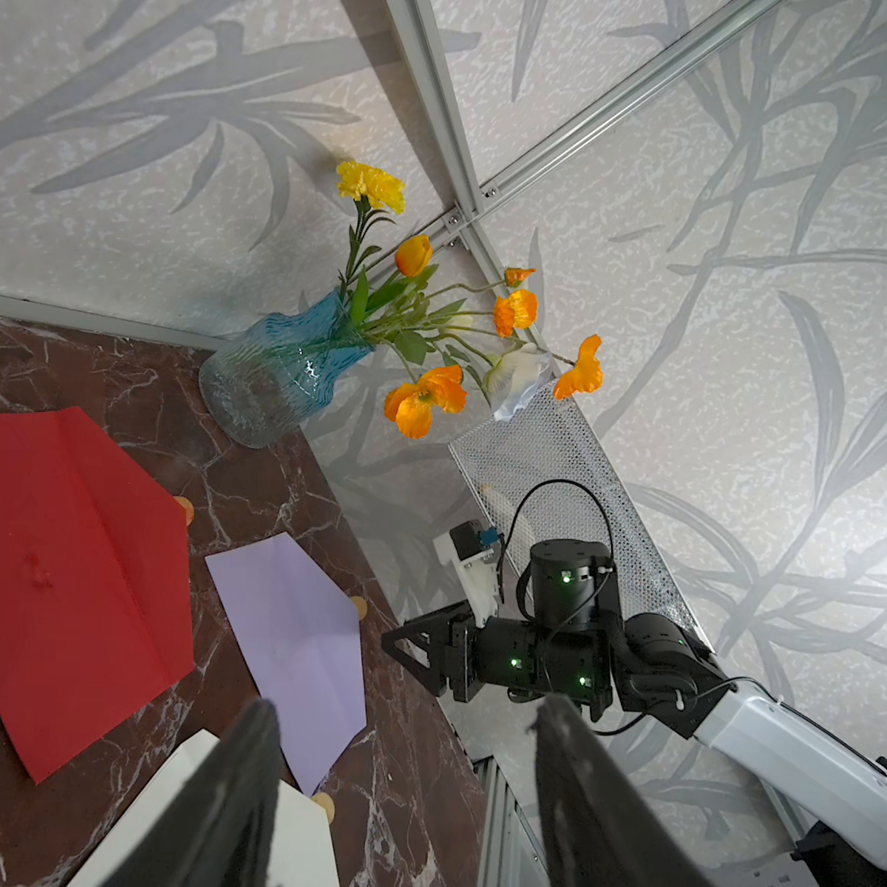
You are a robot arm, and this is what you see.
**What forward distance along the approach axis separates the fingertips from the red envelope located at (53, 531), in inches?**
Approx. 8.9 in.

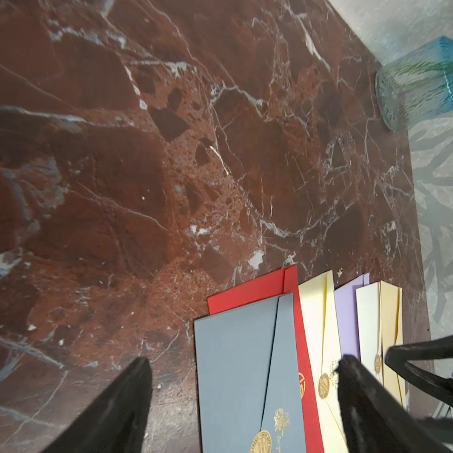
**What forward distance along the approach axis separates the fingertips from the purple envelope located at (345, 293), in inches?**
Approx. 8.0 in.

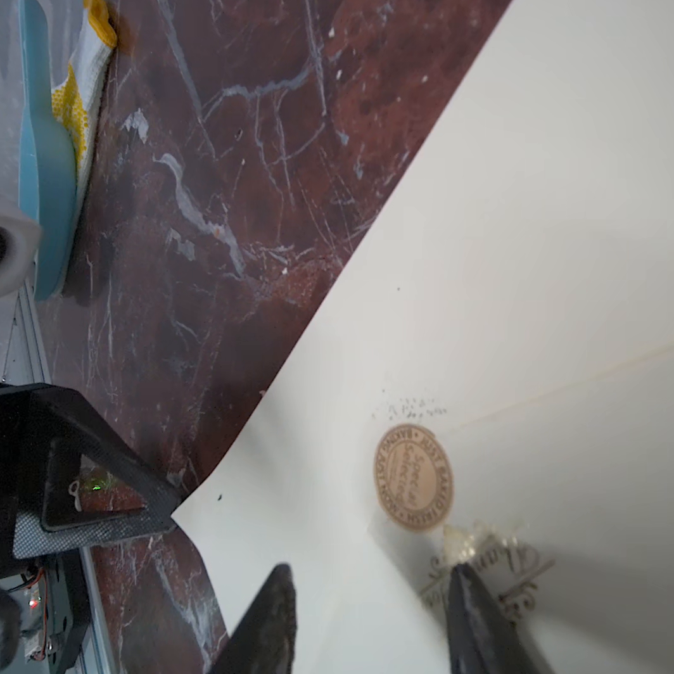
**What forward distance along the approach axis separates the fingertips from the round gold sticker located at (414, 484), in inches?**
Approx. 0.7 in.

